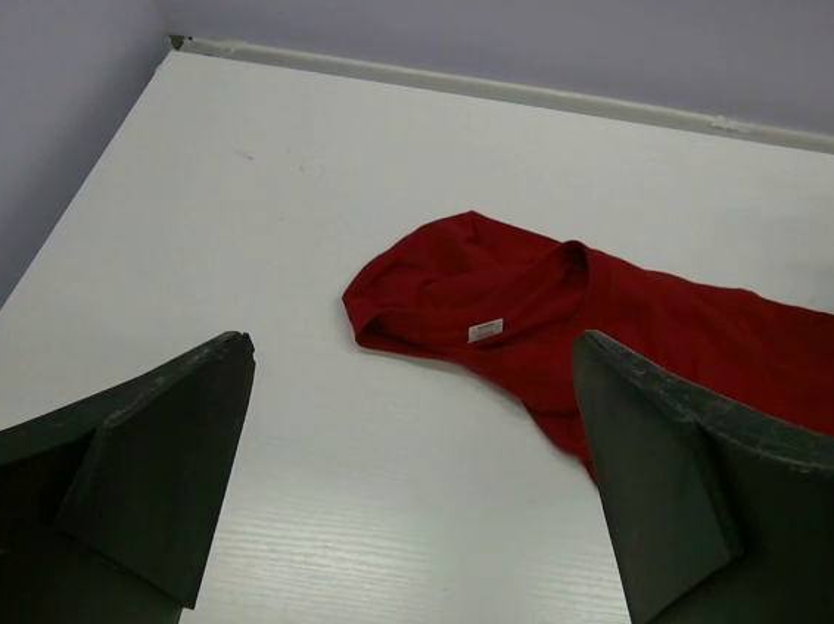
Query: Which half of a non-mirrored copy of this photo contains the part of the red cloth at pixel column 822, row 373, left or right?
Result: right
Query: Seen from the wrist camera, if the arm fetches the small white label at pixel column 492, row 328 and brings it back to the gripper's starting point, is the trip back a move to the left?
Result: yes
